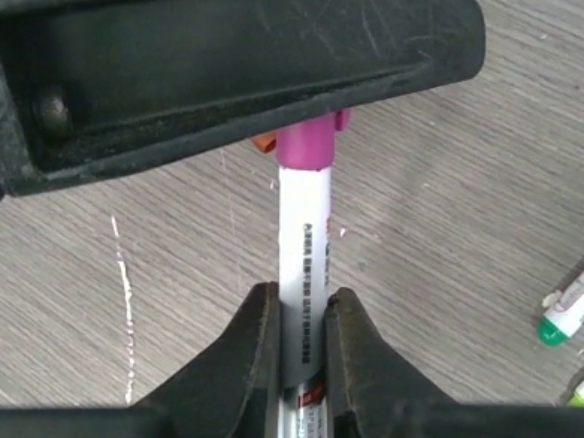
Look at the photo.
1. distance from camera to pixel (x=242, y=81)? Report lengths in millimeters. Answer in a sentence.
The camera is 101 millimetres from pixel (x=242, y=81).
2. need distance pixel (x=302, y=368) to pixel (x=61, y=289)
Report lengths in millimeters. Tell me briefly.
Somewhere around 192 millimetres.
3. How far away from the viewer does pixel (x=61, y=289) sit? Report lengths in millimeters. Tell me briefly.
Close to 289 millimetres.
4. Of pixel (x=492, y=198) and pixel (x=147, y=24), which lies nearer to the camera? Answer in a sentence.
Pixel (x=147, y=24) is the nearer one.
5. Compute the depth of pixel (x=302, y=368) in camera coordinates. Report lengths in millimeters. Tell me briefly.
Close to 128 millimetres.
